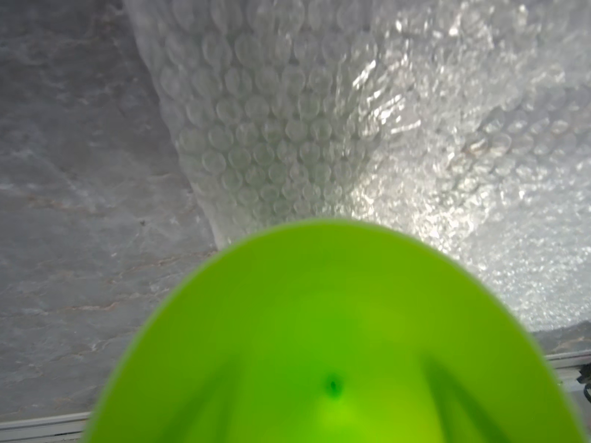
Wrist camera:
Question: Along the approach direction, how far is the bubble wrap at (476, 125) past the fingertips in millimeters? Write numbers in words.
Answer: sixty-two millimetres

Question: How far across, left or right, is the bubble wrap at (476, 125) from the jaws in millimeters? Write numbers in words.
Answer: seventy-two millimetres right

